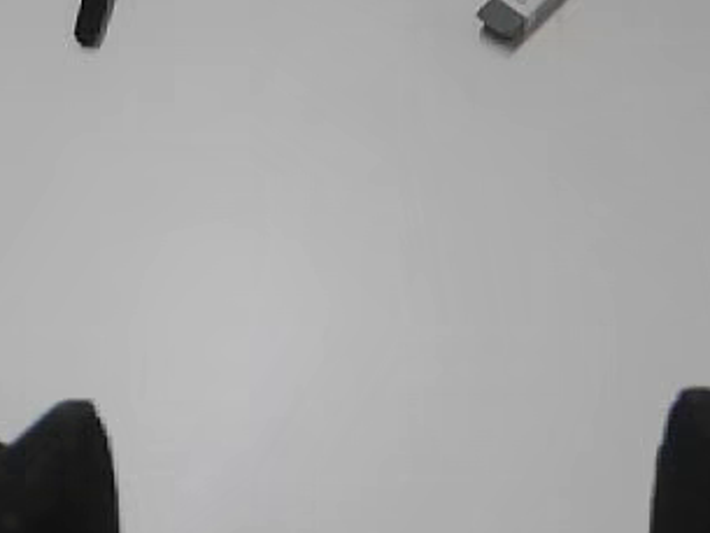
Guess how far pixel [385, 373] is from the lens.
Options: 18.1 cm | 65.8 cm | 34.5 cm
34.5 cm

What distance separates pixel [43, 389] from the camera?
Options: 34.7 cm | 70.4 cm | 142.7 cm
34.7 cm

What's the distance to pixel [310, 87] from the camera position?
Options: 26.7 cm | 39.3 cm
39.3 cm

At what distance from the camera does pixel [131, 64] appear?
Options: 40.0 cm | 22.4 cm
40.0 cm

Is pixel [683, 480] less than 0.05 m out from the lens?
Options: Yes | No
No

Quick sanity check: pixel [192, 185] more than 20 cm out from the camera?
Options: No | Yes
Yes

